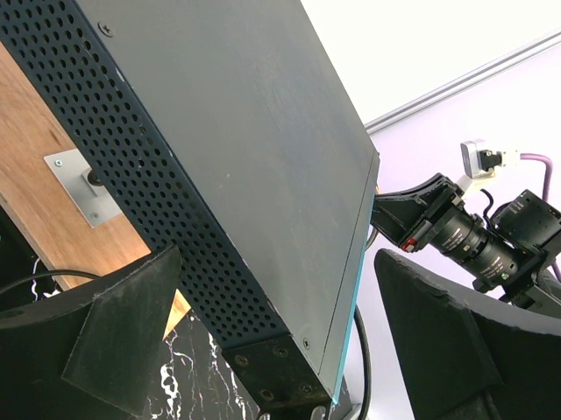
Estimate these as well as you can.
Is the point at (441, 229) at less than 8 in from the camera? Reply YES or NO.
NO

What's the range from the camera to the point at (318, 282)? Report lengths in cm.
19.6

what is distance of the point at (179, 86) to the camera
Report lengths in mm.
151

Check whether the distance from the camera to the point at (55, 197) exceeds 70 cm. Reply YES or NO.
NO

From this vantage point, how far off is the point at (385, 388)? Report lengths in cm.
91.2

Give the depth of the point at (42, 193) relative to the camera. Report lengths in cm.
38.5

